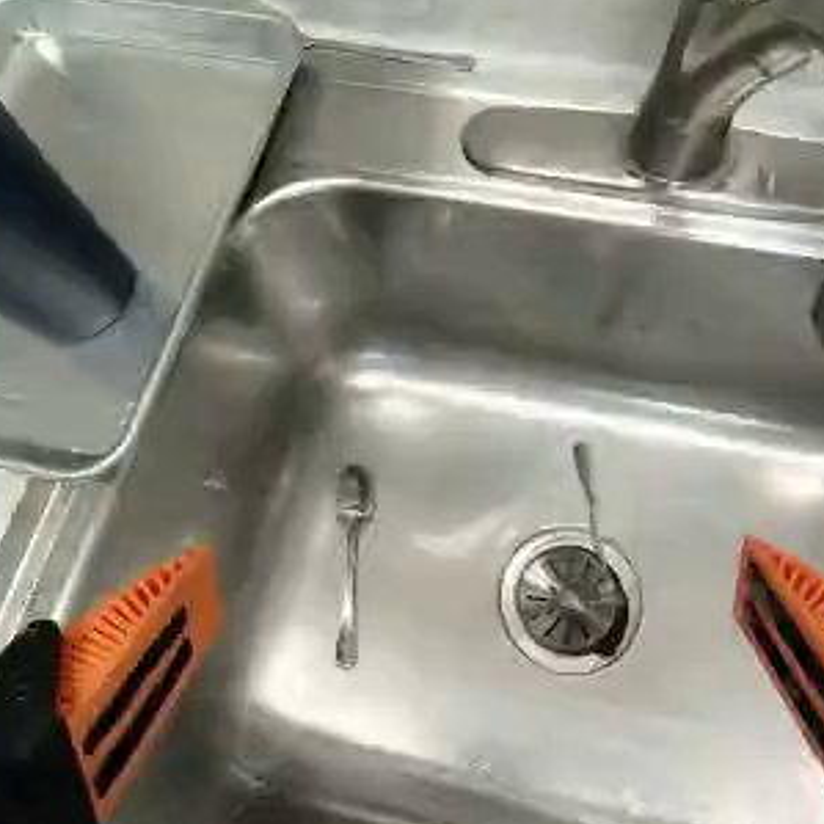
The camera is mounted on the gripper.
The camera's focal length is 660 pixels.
Query: For someone looking through this camera's viewfinder, is the tray at pixel <150, 103> on their left or right?
Result: Left
Query: If the image were rotated 180 degrees, which side would the tray at pixel <150, 103> be on, right or left?
Result: Right
